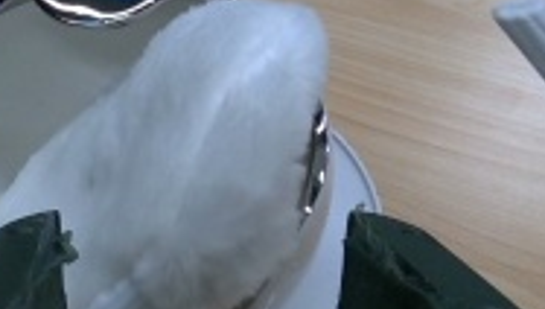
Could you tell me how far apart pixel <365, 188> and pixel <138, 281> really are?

0.170 metres

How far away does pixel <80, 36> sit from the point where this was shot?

0.191 metres

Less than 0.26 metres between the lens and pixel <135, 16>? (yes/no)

yes

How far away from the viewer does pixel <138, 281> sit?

0.121 metres

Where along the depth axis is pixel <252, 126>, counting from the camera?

0.124 metres

